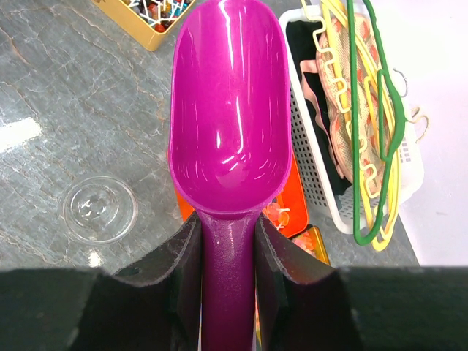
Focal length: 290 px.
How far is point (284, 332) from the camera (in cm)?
6.4
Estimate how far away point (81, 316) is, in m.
0.031
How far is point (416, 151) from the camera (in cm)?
54.3
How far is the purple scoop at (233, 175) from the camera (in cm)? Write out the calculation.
True size ≈ 5.2 cm
Endpoints: (172, 175), (287, 175)
Size in the image = 287 - 172 = 115 px
Distance = focal length * true size / size in the image = 290 * 5.2 / 115 = 13.1 cm
